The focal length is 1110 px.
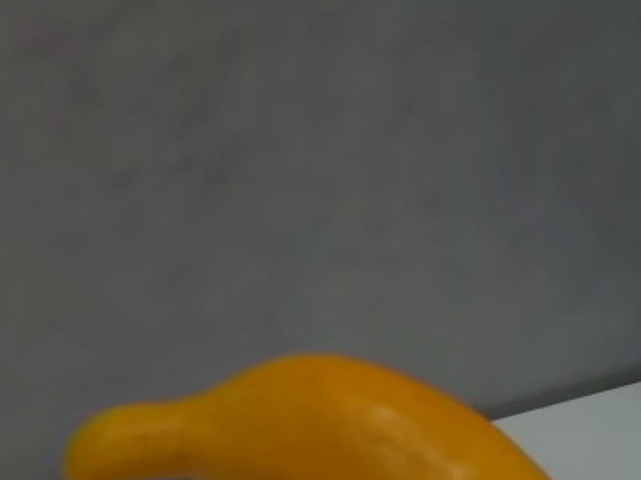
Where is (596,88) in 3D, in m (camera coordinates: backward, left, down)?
(-0.637, -0.156, -0.086)

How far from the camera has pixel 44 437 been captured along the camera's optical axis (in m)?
0.573

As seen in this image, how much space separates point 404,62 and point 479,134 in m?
0.069

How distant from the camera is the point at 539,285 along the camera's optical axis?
0.693 m

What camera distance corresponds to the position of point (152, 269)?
0.563 meters

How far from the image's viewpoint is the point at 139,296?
1.857ft

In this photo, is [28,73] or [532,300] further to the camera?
[532,300]

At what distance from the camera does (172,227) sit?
1.831 ft

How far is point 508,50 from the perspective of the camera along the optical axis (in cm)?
59.3

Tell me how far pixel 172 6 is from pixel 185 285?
0.147 m

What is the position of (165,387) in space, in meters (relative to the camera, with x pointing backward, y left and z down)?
(-0.598, 0.084, 0.080)

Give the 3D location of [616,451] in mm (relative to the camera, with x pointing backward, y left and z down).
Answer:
(-692, -185, 133)

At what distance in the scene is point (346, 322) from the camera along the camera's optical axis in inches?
24.93

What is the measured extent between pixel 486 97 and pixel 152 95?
7.32 inches

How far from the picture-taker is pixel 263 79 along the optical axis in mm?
540

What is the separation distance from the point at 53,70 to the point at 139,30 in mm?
42

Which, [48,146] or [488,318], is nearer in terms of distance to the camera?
[48,146]

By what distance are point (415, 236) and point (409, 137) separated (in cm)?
6.3

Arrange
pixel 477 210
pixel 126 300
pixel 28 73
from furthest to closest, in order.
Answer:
pixel 477 210 → pixel 126 300 → pixel 28 73

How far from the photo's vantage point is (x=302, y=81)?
548mm

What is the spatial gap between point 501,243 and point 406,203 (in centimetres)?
8.1

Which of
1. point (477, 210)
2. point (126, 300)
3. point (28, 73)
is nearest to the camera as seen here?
point (28, 73)

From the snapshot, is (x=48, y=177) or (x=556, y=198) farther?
(x=556, y=198)
